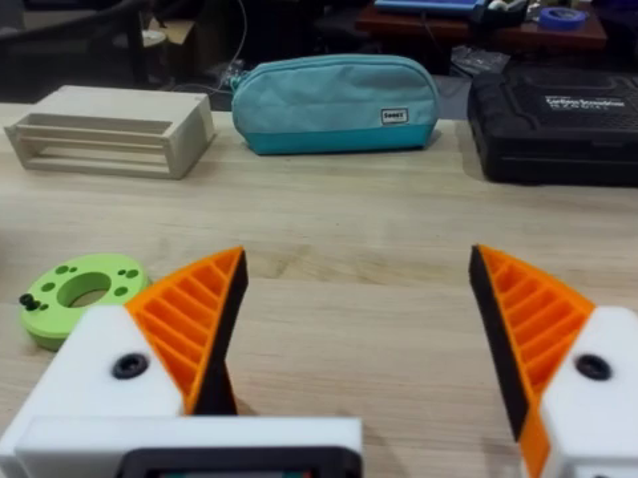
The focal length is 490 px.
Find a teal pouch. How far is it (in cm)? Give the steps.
Pixel: (334, 100)
Endpoints: (231, 106), (439, 101)
Size in pixels = √((439 − 231)² + (106 − 101)²) = 208 px
Physical size ≈ 23.7 cm
Depth = focal length × physical size ÷ size in pixels = 490 × 23.7 ÷ 208 = 55.8 cm
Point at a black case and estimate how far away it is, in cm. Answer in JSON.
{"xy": [598, 126], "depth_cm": 48.5}
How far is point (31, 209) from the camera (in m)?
0.480
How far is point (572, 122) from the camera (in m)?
0.493
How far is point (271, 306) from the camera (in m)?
0.381
